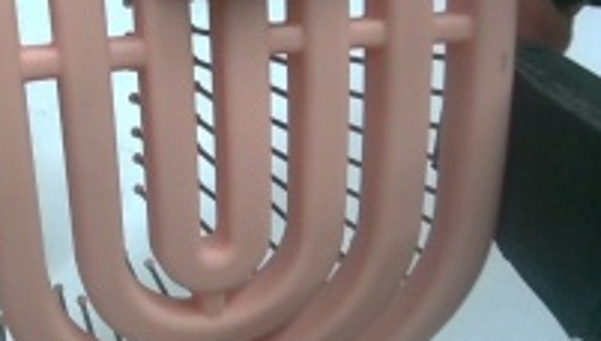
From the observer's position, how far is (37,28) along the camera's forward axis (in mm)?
425

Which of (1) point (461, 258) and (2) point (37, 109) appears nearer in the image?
(1) point (461, 258)

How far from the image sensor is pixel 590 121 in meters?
0.08

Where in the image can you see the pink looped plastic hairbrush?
(207, 124)

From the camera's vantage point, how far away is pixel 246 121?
0.08 m

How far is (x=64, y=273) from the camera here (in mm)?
260

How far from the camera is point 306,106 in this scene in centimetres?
7.9

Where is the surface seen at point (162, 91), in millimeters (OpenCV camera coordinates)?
(-16, -9, 72)

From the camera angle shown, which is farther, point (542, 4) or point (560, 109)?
point (542, 4)

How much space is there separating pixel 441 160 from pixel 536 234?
15mm

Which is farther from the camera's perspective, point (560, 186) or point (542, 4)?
point (542, 4)

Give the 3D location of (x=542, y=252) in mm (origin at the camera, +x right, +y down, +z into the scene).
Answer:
(30, 10, 90)

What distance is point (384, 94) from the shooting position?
8.1 cm

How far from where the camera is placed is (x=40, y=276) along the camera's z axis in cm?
7.4

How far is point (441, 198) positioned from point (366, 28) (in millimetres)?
26

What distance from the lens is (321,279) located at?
0.08 metres
